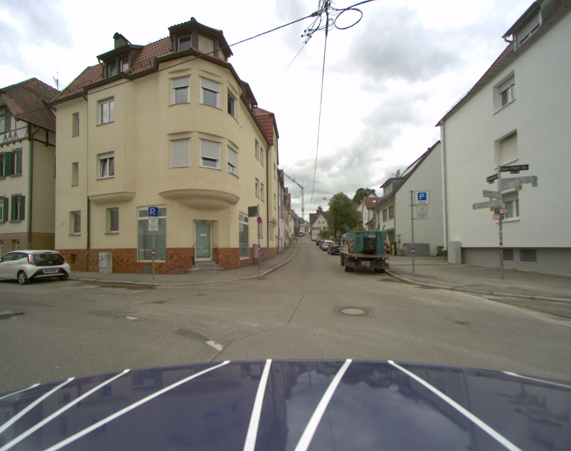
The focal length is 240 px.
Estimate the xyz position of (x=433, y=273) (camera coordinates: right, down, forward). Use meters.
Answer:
(7.65, 2.55, 12.78)

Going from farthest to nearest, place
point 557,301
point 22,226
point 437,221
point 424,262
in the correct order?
point 437,221 → point 424,262 → point 22,226 → point 557,301

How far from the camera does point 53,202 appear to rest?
16.2m

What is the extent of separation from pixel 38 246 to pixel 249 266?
581 inches

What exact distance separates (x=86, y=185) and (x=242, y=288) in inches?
471

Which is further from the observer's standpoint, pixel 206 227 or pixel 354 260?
pixel 206 227

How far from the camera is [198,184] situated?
11.0 m

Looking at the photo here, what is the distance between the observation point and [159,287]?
9160 millimetres

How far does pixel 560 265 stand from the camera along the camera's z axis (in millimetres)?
9811

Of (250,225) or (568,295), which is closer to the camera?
(568,295)

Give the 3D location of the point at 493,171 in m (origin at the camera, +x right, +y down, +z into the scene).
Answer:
(10.43, -2.69, 12.99)

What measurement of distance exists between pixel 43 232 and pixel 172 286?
13982 mm

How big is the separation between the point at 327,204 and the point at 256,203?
38248mm

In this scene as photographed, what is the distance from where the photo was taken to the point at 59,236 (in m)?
13.6

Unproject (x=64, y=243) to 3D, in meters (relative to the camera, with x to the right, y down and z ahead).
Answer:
(-13.51, 1.07, 13.47)

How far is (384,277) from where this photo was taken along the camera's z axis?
40.8 ft

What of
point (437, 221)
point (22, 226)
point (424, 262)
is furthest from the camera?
point (437, 221)

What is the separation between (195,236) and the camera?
12.1m

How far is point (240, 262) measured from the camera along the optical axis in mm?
13965

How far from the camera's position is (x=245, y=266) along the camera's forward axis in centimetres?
1468

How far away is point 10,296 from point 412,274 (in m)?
17.0

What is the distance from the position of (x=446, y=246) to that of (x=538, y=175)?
6.71 m

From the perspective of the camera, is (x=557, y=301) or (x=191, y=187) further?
(x=191, y=187)
